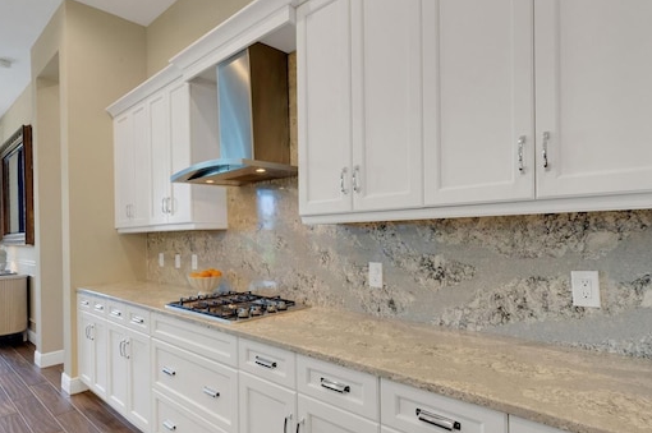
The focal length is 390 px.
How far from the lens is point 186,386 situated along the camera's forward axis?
2.02 m

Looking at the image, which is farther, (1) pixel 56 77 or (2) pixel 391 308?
(1) pixel 56 77

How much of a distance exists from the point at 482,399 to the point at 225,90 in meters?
2.14

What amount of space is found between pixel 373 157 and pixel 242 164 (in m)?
0.75

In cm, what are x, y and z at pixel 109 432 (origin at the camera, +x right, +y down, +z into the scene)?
(-146, 146, 259)

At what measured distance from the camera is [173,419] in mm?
2115

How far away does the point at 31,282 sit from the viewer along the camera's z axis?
5.07m

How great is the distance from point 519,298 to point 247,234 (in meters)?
1.78

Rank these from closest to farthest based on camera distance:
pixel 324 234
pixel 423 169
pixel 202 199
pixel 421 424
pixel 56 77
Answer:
1. pixel 421 424
2. pixel 423 169
3. pixel 324 234
4. pixel 202 199
5. pixel 56 77

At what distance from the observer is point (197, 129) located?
9.08ft

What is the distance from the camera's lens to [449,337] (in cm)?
151

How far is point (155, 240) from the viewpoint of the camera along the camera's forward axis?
367 cm

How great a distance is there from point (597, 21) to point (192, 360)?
210 centimetres

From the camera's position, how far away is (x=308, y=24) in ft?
6.25

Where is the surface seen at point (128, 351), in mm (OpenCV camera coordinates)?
(-1279, 883, 2521)

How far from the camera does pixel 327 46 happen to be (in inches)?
71.1

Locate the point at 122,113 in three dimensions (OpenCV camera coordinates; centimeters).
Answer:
(-178, -90, 350)

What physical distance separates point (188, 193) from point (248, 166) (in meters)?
0.89

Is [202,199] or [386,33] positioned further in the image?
[202,199]

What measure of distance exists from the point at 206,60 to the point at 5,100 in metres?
4.95

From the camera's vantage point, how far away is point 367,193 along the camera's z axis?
1.64 m

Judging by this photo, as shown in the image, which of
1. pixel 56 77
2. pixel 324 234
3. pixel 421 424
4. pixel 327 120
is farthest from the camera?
pixel 56 77
